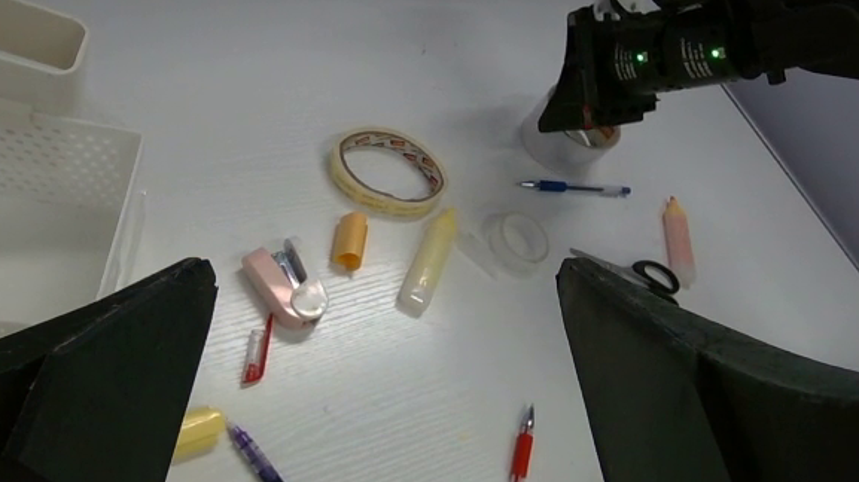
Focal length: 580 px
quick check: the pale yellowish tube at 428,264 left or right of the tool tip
From what I can see, right.

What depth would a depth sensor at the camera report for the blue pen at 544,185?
It's 56.2 cm away.

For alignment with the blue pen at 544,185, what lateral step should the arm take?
Maybe 13.8 cm right.

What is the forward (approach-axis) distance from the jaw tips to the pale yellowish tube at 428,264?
The pale yellowish tube at 428,264 is 17.4 cm ahead.

